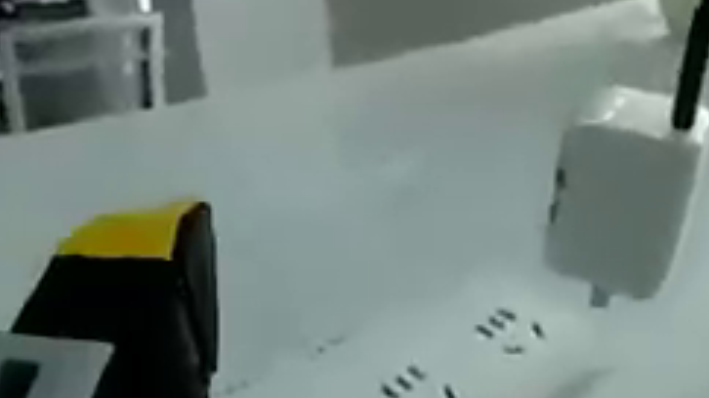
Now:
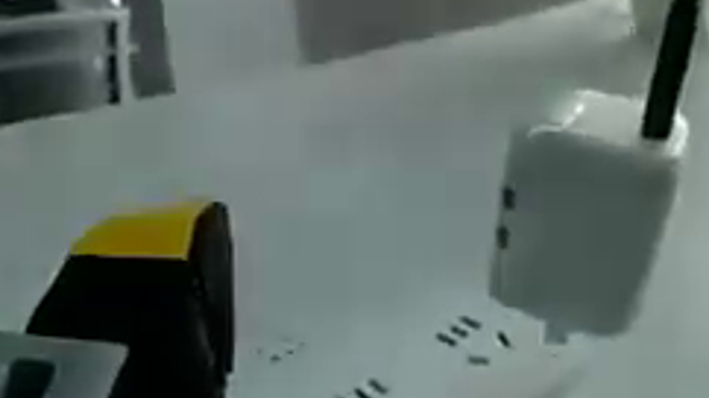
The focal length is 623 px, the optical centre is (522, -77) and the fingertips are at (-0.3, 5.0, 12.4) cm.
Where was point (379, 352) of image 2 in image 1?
[419, 342]
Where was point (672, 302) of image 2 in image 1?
[700, 294]
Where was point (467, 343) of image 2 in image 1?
[503, 334]
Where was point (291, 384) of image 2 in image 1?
[335, 373]
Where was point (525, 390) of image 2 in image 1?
[560, 378]
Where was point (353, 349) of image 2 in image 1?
[393, 340]
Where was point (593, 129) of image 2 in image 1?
[628, 122]
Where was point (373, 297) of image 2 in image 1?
[409, 292]
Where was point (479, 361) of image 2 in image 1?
[514, 351]
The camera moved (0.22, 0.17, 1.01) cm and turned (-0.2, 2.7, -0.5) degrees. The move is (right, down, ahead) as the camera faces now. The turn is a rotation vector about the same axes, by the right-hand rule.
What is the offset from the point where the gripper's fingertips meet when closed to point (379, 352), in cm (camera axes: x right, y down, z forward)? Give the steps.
Match in image 1: (419, 342)
Lens distortion: too large to triangulate
Depth ≈ 16.5 cm
Right of the camera ≈ -4.7 cm
Down from the camera ≈ 14.1 cm
From the fingertips = (right, down, depth) - fingertips = (-4.7, 14.1, 16.5) - (-0.3, 5.0, 12.4) = (-4.4, 9.1, 4.1) cm
If I closed now, would that point be between the fingertips? no
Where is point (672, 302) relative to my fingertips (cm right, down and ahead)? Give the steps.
Match in image 1: (700, 294)
Lens distortion: too large to triangulate
Depth ≈ 22.3 cm
Right of the camera ≈ 6.4 cm
Down from the camera ≈ 16.1 cm
From the fingertips = (right, down, depth) - fingertips = (6.4, 16.1, 22.3) - (-0.3, 5.0, 12.4) = (6.7, 11.1, 9.9) cm
If I closed now, would that point be between the fingertips? no
